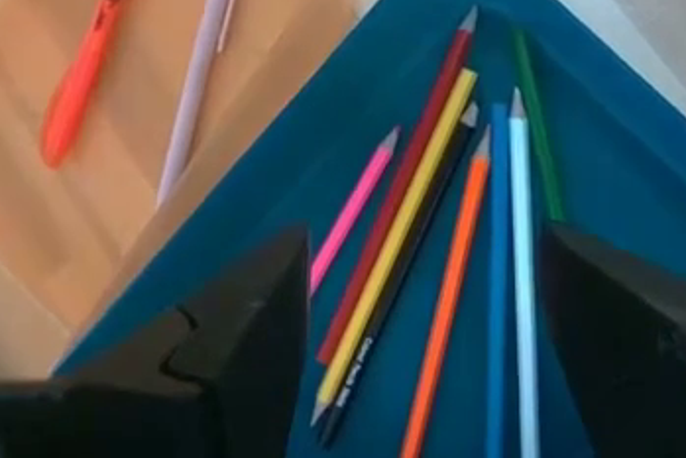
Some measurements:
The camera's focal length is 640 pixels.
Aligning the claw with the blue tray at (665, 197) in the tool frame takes 110mm right and 56mm down.
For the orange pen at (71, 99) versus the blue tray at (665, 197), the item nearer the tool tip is the blue tray.
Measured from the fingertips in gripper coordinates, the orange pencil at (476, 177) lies 37mm right, 54mm down and 147mm forward.
